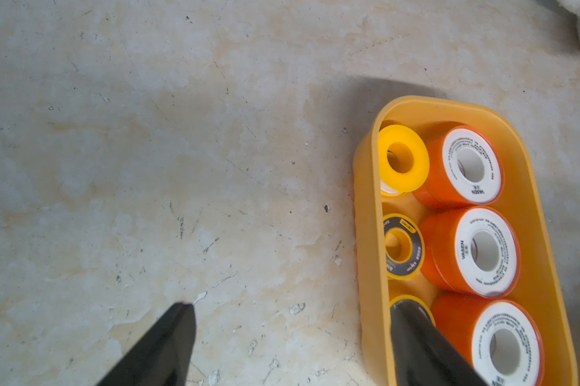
Which is the shorter reach from the fingertips, the sealing tape located at (491, 331) or the end white spool located at (471, 162)? Tell me briefly. -> It's the sealing tape.
From where this photo was taken, how far away is the yellow spool located at (402, 149)? Tell me briefly. -> Its depth is about 0.269 m.
side-to-side offset of the yellow spool located at (402, 149) from fingertips
Tell me briefly. -> Roughly 0.095 m to the right.
